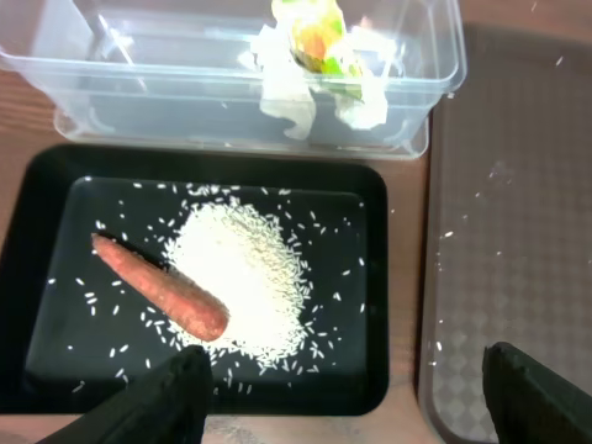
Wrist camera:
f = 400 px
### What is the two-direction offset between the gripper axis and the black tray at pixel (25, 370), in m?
0.231 meters to the left, then 0.151 meters down

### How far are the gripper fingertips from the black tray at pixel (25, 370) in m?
0.309 meters

